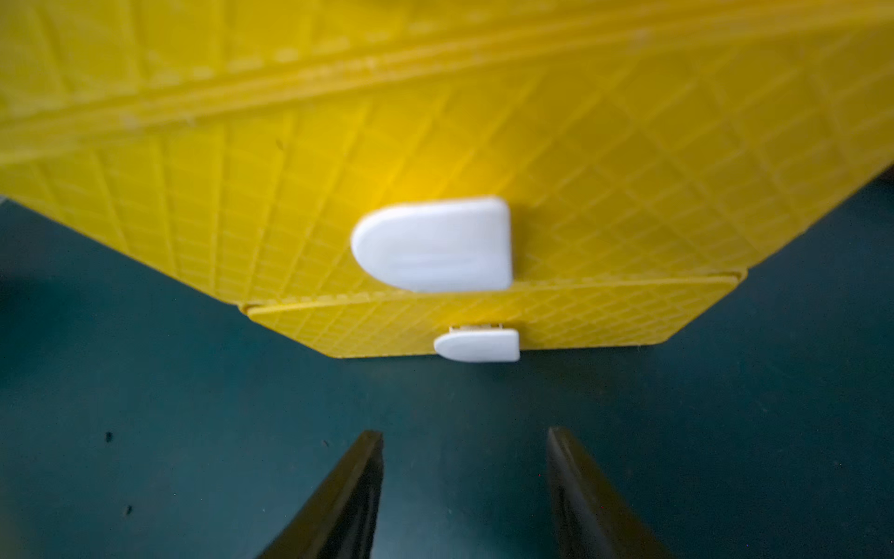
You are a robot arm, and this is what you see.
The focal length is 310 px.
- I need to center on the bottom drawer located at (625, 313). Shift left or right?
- Right.
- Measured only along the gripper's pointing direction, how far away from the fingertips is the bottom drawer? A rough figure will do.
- 43 mm.
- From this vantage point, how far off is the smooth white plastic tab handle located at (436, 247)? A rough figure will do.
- 68 mm.
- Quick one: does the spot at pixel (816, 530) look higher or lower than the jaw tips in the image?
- Lower.
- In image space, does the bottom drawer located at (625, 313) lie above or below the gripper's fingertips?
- Above.
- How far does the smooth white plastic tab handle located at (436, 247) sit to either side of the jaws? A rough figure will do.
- 8 mm left.
